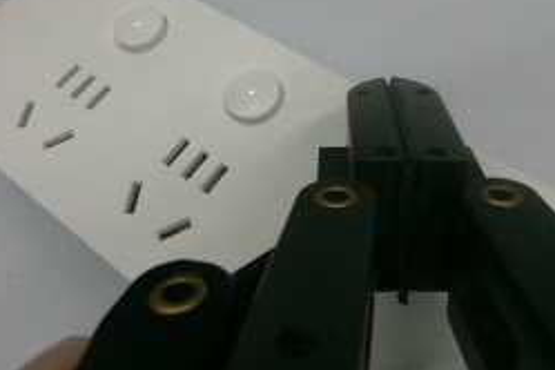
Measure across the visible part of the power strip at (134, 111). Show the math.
Physical size ≈ 6.6 cm
Opposite edges: (60, 217), (208, 8)
Size in the image = √((208 - 60)² + (217 - 8)²) = 256 px
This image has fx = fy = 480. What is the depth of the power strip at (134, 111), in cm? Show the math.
Distance = focal length · physical size / size in the image = 480 · 6.6 / 256 = 12.4 cm
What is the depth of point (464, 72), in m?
0.155
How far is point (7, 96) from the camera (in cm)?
12.8
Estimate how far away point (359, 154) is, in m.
0.083
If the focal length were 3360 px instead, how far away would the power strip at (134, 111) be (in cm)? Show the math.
Distance = focal length · physical size / size in the image = 3360 · 6.6 / 256 = 86.6 cm
